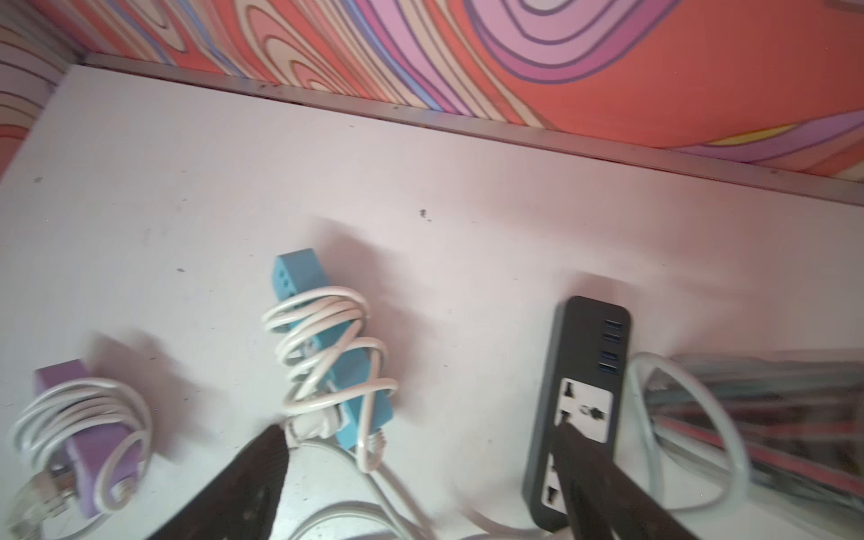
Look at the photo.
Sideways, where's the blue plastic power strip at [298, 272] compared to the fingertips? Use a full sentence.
The left-right offset of the blue plastic power strip at [298, 272] with respect to the end effector is 0.104 meters to the left.
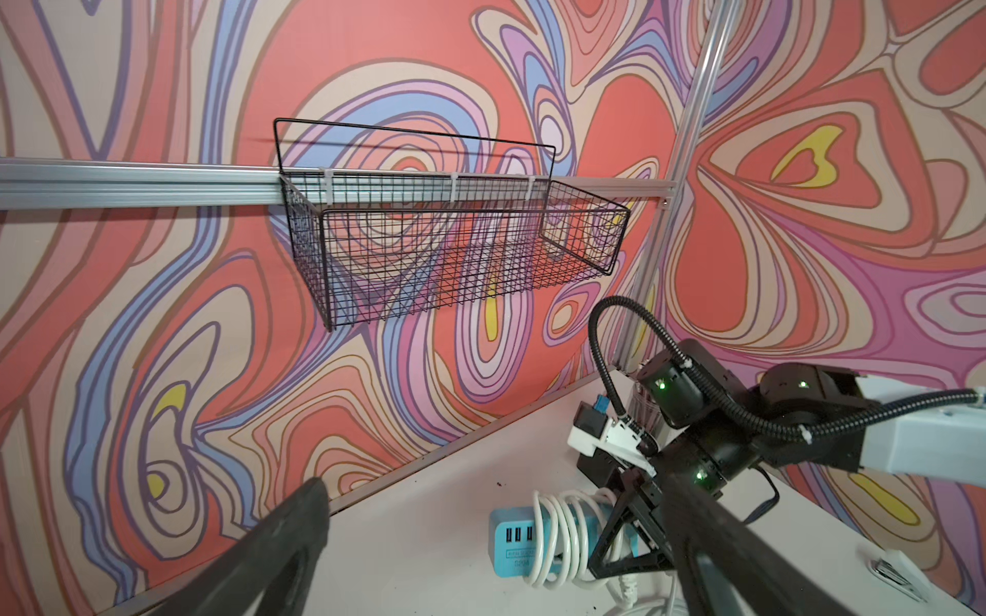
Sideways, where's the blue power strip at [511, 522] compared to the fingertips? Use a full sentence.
The left-right offset of the blue power strip at [511, 522] with respect to the end effector is 0.017 meters to the right.
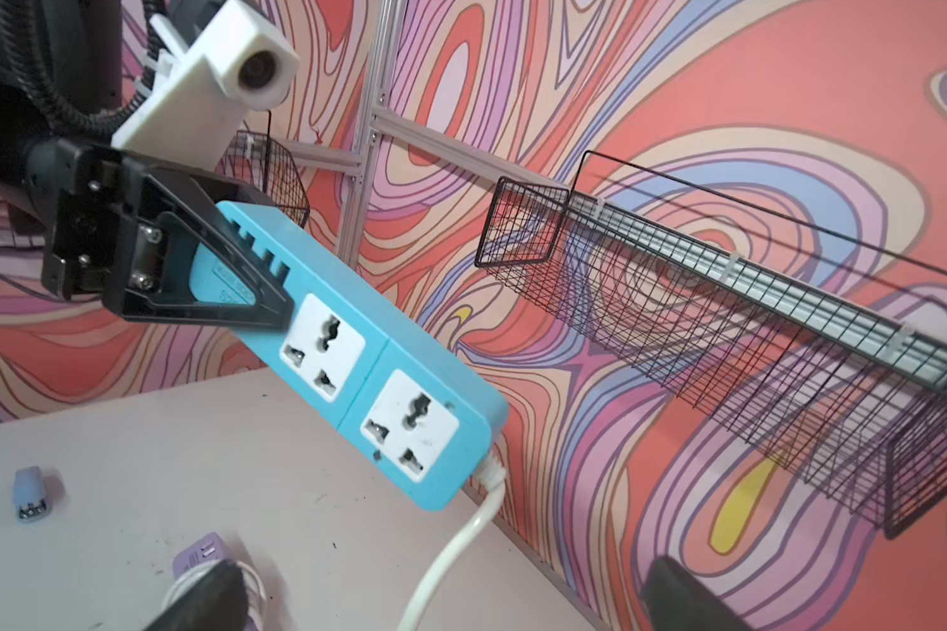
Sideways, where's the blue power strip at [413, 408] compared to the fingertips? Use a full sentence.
The left-right offset of the blue power strip at [413, 408] with respect to the end effector is 0.013 meters to the left.
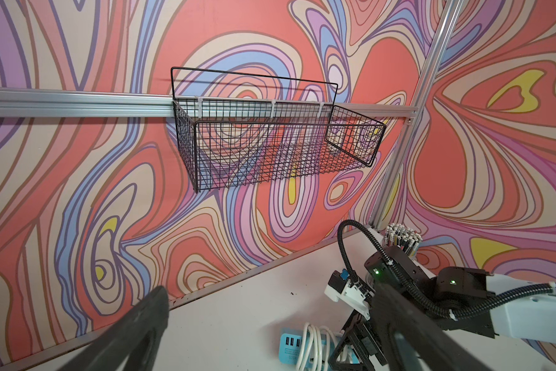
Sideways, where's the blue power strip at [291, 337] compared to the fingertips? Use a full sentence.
The left-right offset of the blue power strip at [291, 337] with respect to the end effector is 0.043 meters to the right.
